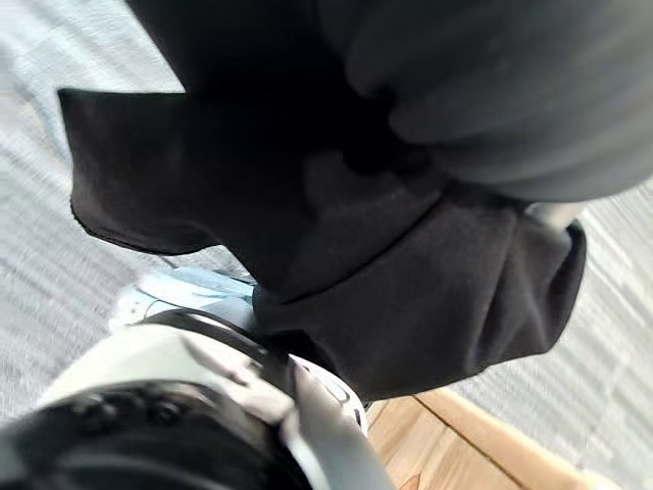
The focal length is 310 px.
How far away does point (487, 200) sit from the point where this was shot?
8.8 cm
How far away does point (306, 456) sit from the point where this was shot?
10.4 cm
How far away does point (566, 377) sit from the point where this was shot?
81.8 cm
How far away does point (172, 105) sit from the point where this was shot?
8.5 cm
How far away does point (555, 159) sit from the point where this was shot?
6.8 cm
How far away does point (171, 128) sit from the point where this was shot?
8.5 cm
